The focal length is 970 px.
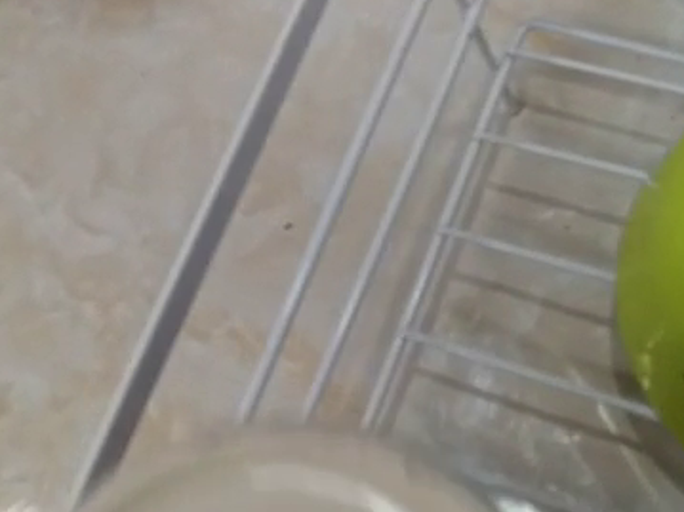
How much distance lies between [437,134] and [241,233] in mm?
70

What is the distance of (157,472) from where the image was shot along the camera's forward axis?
119mm

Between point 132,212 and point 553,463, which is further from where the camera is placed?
point 132,212

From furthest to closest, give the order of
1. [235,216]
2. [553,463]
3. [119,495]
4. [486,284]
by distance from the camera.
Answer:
1. [235,216]
2. [486,284]
3. [553,463]
4. [119,495]

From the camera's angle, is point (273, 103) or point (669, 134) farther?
point (669, 134)

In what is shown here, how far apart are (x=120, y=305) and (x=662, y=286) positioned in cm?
17.4

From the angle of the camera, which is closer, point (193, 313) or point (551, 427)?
point (551, 427)

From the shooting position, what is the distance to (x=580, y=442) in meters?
0.26

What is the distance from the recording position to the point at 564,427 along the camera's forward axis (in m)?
0.27

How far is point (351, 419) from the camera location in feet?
0.92

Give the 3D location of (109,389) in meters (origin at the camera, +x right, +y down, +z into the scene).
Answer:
(-0.074, 0.042, 0.301)

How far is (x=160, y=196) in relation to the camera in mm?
322

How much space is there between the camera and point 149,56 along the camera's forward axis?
34.5 cm

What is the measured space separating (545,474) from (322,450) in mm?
163

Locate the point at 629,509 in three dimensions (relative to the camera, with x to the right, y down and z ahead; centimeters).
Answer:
(7.8, 6.8, 25.3)

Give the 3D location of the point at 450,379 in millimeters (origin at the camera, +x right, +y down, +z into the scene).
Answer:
(31, 36, 277)

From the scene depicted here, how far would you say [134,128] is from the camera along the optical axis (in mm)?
335

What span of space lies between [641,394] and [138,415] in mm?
148

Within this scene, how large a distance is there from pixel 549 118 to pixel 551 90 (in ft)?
0.03

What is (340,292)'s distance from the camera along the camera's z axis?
0.966 ft

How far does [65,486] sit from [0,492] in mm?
24

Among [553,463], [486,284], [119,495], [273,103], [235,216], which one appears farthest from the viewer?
[235,216]

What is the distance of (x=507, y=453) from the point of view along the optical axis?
0.872 feet
